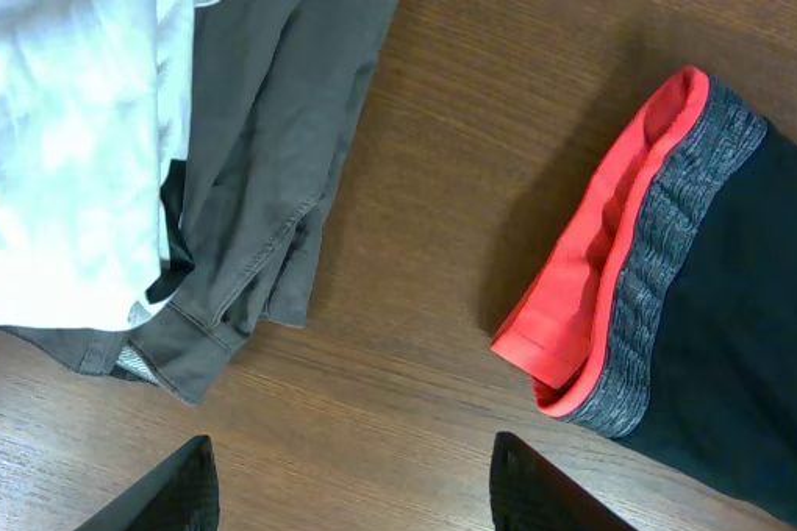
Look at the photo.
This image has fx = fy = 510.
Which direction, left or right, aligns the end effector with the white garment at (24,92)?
Left!

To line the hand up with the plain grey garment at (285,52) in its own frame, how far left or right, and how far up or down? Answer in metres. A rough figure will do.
It's 0.04 m left and 0.06 m up in the gripper's frame.

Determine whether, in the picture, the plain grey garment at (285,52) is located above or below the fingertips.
The plain grey garment at (285,52) appears above the fingertips in the picture.

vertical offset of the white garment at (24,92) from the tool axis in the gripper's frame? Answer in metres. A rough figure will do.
For the arm to point straight at the white garment at (24,92), its up/down shift in the gripper's frame is 0.05 m up.

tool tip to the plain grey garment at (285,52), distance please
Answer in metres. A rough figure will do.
Looks like 0.22 m.

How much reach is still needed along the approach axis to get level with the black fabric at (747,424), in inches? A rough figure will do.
That'd be 6 in.

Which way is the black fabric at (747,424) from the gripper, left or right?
Easy: right.

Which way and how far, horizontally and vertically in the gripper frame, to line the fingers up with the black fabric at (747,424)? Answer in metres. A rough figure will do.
In the gripper frame, pointing the fingers straight at the black fabric at (747,424) calls for a shift of 0.22 m right and 0.12 m down.

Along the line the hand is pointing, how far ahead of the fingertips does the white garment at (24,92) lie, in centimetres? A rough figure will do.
About 15 cm along the axis.

